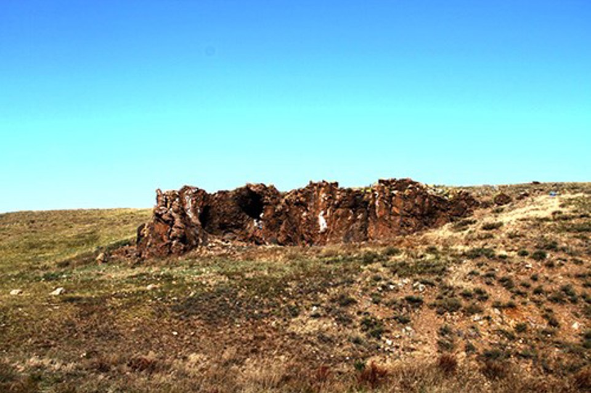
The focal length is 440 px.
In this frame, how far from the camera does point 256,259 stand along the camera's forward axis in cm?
3934

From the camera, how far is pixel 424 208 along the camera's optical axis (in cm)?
4513

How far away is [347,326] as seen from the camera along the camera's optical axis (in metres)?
23.8

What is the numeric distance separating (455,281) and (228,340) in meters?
14.9

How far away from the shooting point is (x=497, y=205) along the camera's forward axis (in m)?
49.3

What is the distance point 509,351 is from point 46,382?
1948 cm

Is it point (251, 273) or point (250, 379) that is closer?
point (250, 379)

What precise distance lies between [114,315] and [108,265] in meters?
17.5

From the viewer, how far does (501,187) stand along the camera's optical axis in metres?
69.2

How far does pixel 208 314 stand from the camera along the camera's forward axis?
989 inches

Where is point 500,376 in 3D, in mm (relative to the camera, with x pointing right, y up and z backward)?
(8307, -7309, -18036)

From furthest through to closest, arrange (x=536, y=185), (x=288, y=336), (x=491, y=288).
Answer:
(x=536, y=185), (x=491, y=288), (x=288, y=336)

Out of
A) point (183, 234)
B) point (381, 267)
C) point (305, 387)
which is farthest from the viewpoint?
point (183, 234)

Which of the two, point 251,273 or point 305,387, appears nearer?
point 305,387

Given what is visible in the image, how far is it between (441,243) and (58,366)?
97.6 feet

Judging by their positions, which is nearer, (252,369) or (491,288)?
(252,369)

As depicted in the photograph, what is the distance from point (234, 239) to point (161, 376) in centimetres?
3207

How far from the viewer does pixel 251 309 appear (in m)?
25.8

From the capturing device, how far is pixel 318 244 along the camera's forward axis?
45907 millimetres

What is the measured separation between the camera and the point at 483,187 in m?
74.1

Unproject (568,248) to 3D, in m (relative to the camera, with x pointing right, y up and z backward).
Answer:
(18.88, -3.58, -30.73)

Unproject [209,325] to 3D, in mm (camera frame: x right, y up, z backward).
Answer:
(-4609, -6932, -23886)

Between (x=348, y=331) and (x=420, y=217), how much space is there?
959 inches
